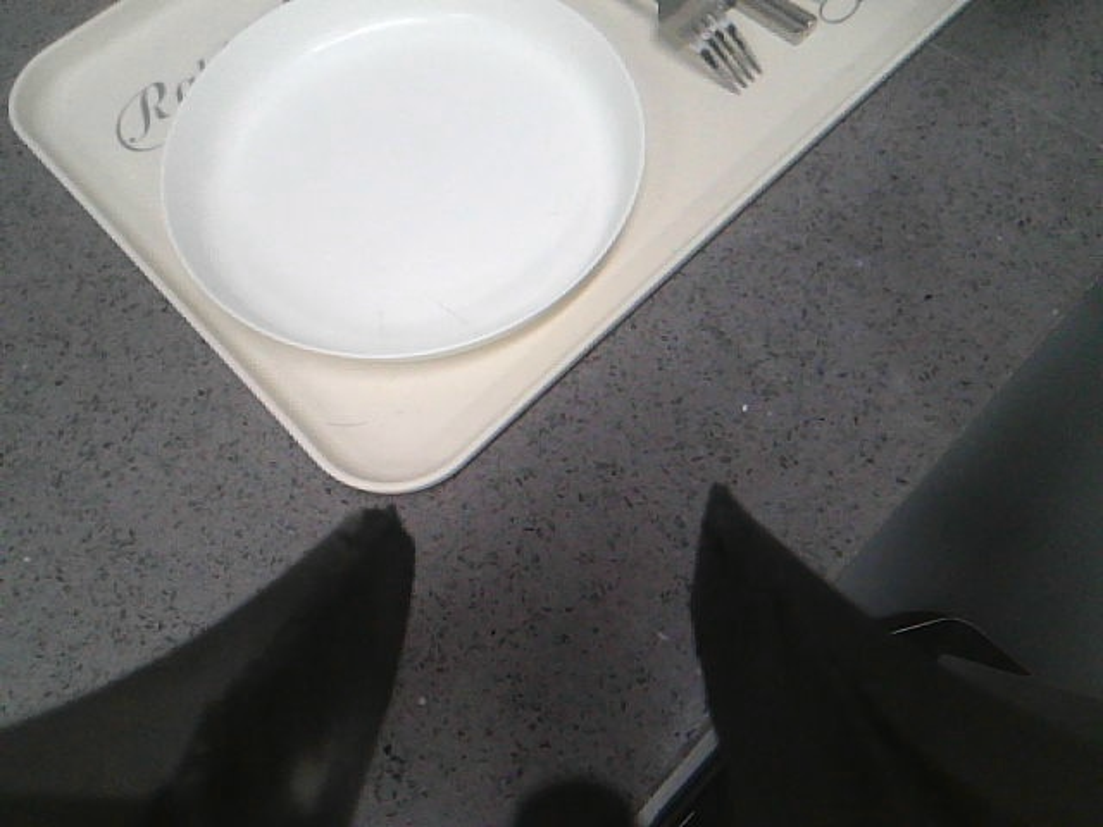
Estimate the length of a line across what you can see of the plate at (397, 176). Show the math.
Actual size ≈ 18.1 cm
Edges: (162, 180), (638, 180)
Size in pixels = 638 - 162 = 476 px
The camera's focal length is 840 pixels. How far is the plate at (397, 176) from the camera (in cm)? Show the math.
Distance = focal length * actual size / size in pixels = 840 * 18.1 / 476 = 31.9 cm
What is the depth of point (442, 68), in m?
0.362
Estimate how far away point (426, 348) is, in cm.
30.3
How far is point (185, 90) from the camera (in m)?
0.367
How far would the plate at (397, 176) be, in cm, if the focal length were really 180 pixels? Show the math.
Distance = focal length * actual size / size in pixels = 180 * 18.1 / 476 = 6.8 cm
